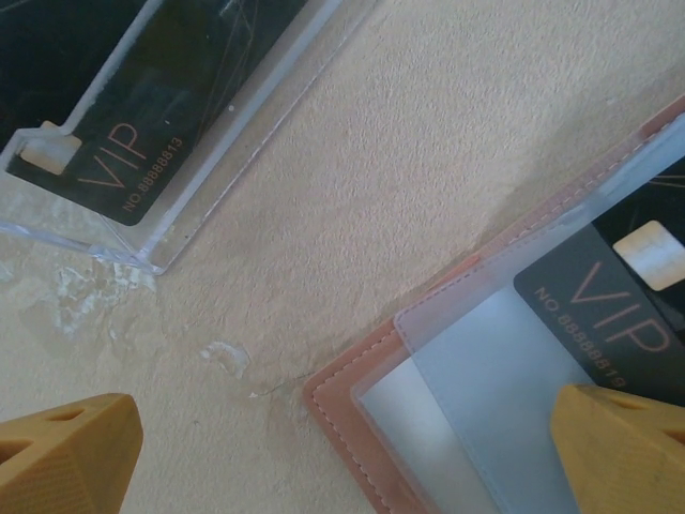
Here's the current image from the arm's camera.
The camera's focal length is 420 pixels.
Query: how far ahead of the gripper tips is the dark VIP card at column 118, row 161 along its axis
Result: 33 mm from the fingertips.
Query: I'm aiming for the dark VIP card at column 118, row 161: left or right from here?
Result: Going by the photo, left.
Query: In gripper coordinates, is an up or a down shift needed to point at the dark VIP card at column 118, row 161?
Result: It's up.
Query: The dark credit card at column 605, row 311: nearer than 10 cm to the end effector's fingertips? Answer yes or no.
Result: yes
